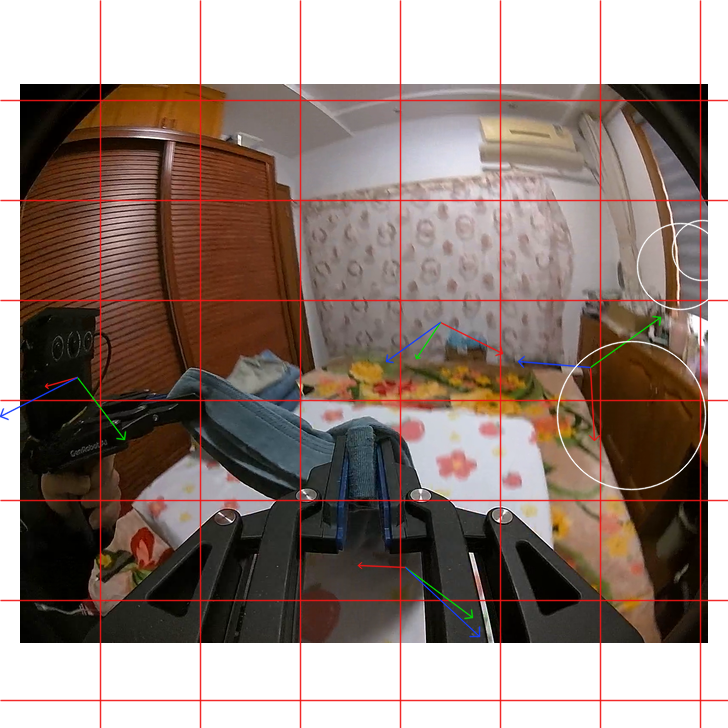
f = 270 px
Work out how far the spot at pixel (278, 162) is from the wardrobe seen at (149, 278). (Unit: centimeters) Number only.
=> 207.4
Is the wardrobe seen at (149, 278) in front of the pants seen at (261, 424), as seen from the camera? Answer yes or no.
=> No
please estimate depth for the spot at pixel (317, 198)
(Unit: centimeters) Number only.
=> 207.3
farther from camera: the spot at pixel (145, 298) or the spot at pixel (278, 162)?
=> spot at pixel (278, 162)
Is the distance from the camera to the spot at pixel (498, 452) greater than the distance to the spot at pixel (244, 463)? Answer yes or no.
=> Yes
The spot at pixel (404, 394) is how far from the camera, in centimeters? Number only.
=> 127.1
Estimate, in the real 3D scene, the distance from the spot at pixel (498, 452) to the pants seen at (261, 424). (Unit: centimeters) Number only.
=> 41.9
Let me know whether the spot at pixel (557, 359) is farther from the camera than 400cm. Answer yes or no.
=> No
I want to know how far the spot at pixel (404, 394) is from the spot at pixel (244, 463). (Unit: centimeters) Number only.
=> 114.7
